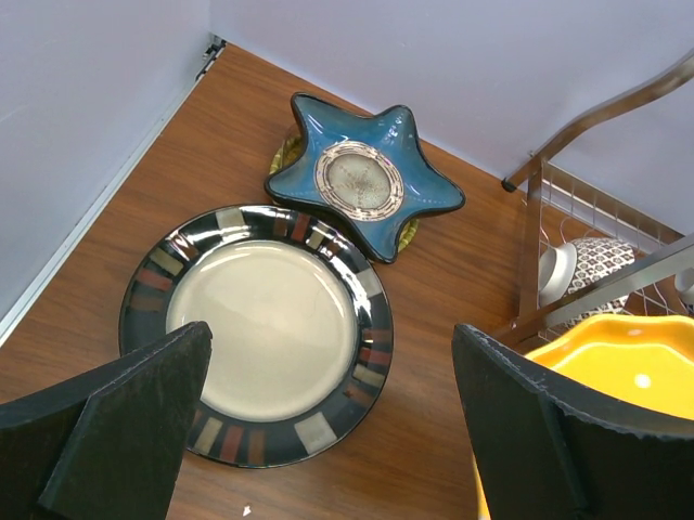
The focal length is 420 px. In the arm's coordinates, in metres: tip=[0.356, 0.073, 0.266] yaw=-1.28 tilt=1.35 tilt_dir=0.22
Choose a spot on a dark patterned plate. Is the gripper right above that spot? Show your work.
Dark patterned plate: at (260, 325)
Where the gripper would land: (251, 419)
Gap right in the image ≈ 0.000 m
Gap up in the image ≈ 0.077 m
Image right, in the arm's axes = (cos(yaw), sin(yaw)) = (cos(-1.28), sin(-1.28)) = (0.287, -0.958)
Image up, in the arm's axes = (-sin(yaw), cos(yaw)) = (0.958, 0.287)
Move = gap right × image right + gap up × image up = 0.000 × (0.287, -0.958) + 0.077 × (0.958, 0.287) = (0.074, 0.022) m
Goal = tip + move = (0.356, 0.073) + (0.074, 0.022) = (0.430, 0.095) m
Length of the move = √(0.074² + 0.022²) = 0.077 m
Lined up (within 0.02 m)? 0.077 ≥ 0.02, so no
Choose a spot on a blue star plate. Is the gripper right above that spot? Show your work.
Blue star plate: at (363, 179)
Where the gripper would land: (251, 419)
Gap right in the image ≈ 0.095 m
Gap up in the image ≈ 0.260 m
Image right, in the arm's axes = (cos(yaw), sin(yaw)) = (cos(-1.28), sin(-1.28)) = (0.287, -0.958)
Image up, in the arm's axes = (-sin(yaw), cos(yaw)) = (0.958, 0.287)
Move = gap right × image right + gap up × image up = 0.095 × (0.287, -0.958) + 0.260 × (0.958, 0.287) = (0.276, -0.016) m
Goal = tip + move = (0.356, 0.073) + (0.276, -0.016) = (0.632, 0.057) m
Length of the move = √(0.276² + (-0.016)²) = 0.276 m
Lined up (within 0.02 m)? 0.276 ≥ 0.02, so no
